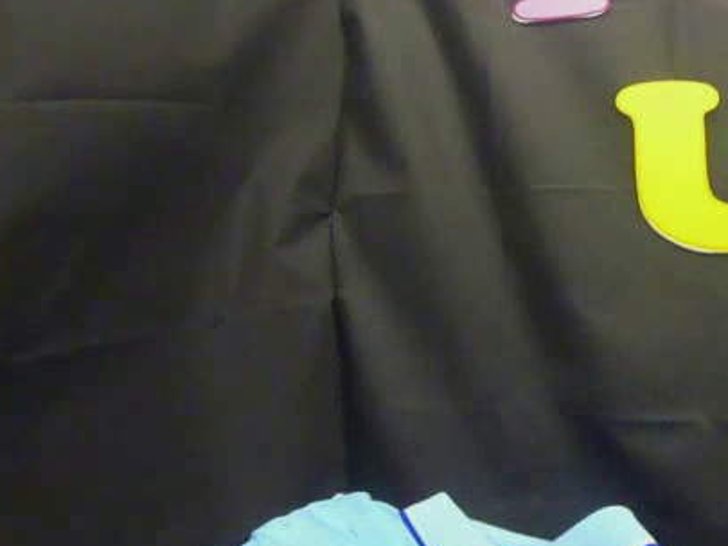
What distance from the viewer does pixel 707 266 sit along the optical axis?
2.441 feet

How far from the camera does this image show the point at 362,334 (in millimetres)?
923

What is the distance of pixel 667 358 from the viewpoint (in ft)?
2.486

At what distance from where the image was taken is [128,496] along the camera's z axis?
68.4 cm

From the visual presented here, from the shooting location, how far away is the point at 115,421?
2.269ft

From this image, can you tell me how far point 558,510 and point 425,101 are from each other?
792mm

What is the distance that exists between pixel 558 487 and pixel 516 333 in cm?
28.7

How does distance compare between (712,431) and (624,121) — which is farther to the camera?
(624,121)

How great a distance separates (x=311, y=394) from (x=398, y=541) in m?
0.551

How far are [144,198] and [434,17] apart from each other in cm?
61.4

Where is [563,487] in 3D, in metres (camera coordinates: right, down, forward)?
(0.296, 0.380, 0.811)

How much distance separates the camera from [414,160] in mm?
931

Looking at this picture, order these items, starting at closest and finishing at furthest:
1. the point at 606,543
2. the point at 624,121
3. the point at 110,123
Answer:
1. the point at 606,543
2. the point at 110,123
3. the point at 624,121

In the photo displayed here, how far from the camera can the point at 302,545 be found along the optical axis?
36.2cm

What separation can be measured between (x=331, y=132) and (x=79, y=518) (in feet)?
2.475

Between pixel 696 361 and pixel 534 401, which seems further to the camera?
pixel 534 401

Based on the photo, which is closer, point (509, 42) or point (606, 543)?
point (606, 543)

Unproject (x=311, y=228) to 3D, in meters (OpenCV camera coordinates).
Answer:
(-0.084, -0.080, 0.926)

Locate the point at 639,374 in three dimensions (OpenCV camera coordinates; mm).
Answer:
(396, 167, 776)

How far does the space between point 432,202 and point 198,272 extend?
0.376m

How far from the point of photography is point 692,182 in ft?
2.512

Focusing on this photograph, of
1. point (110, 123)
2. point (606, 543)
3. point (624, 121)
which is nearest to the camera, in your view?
point (606, 543)

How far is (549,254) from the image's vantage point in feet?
2.791
